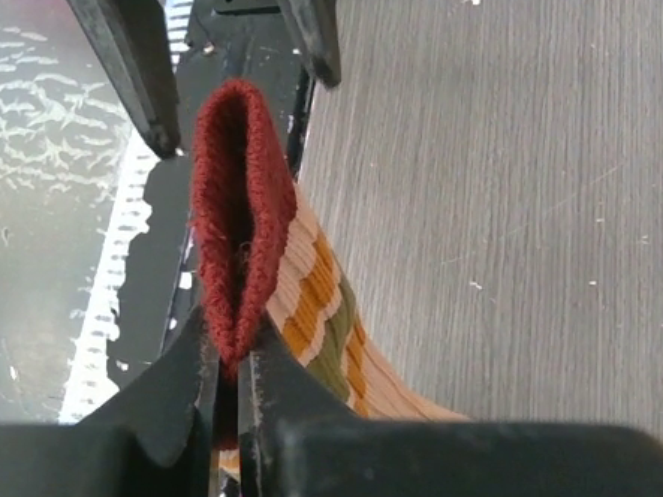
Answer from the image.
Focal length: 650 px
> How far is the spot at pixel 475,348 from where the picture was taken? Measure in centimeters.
I'd estimate 36.1 cm.
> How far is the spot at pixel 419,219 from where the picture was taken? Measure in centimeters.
I'd estimate 39.2 cm.
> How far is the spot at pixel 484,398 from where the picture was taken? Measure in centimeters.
I'd estimate 35.2 cm.
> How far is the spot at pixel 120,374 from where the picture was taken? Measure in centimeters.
I'd estimate 40.9 cm.
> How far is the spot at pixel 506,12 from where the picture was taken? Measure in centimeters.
I'd estimate 41.9 cm.
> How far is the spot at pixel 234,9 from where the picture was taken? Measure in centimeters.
I'd estimate 47.3 cm.
